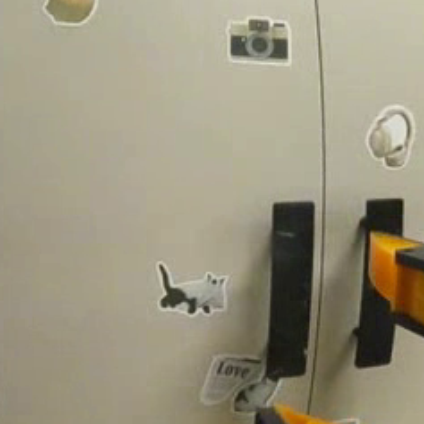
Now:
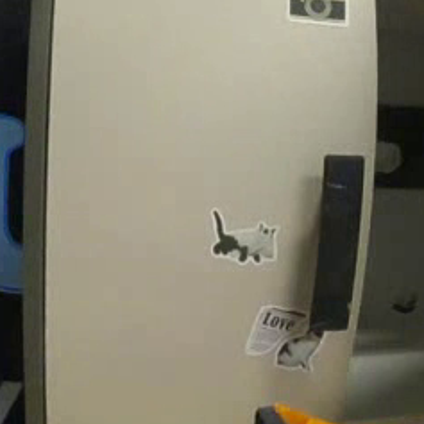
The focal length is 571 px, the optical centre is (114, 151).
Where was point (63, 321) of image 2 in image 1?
[9, 380]
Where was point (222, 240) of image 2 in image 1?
[169, 293]
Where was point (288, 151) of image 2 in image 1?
[234, 196]
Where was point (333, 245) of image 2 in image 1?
[285, 293]
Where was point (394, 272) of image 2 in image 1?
hidden
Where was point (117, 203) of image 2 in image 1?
[57, 257]
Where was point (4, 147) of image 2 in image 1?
out of view
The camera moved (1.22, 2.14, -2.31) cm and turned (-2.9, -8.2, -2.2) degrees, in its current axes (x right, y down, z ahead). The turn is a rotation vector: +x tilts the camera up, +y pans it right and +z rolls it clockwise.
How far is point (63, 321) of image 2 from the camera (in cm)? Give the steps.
Same point in image 1: (9, 380)
Lens distortion: too large to triangulate
Estimated depth ~ 44.7 cm
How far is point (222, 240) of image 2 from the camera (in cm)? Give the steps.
Same point in image 1: (169, 293)
Lens distortion: too large to triangulate
Estimated depth ~ 43.0 cm
